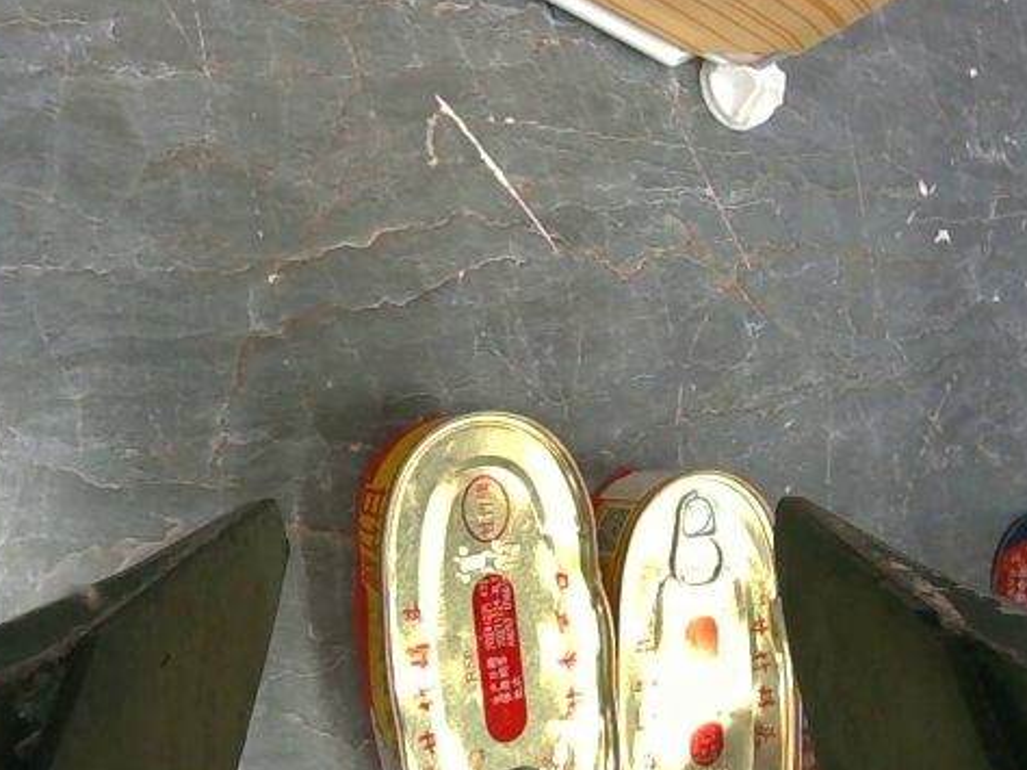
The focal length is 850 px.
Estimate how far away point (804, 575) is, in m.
0.13
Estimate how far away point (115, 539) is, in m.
0.24
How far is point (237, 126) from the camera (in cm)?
26.1
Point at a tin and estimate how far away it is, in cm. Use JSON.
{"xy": [484, 614], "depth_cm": 24.7}
